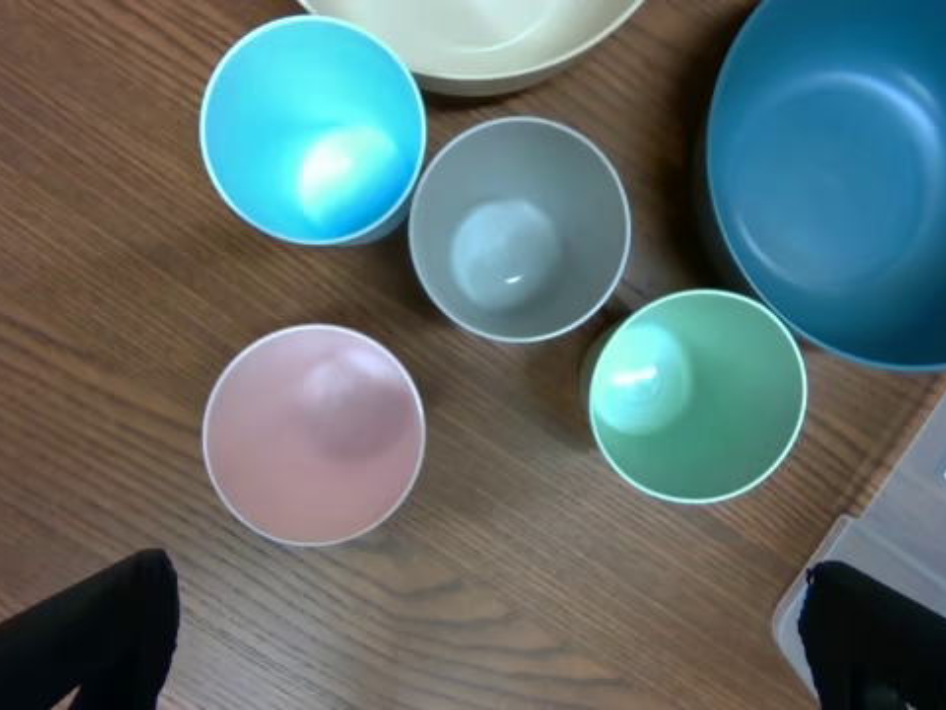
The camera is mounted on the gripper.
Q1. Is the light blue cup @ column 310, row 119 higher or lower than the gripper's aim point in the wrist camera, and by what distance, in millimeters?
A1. Up by 43 millimeters

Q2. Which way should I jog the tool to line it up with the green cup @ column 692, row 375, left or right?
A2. Right

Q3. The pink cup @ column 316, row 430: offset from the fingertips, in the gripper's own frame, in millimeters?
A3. Left by 83 millimeters, then down by 87 millimeters, then forward by 179 millimeters

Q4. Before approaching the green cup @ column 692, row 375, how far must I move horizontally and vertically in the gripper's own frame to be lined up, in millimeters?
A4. Right by 94 millimeters, then down by 70 millimeters

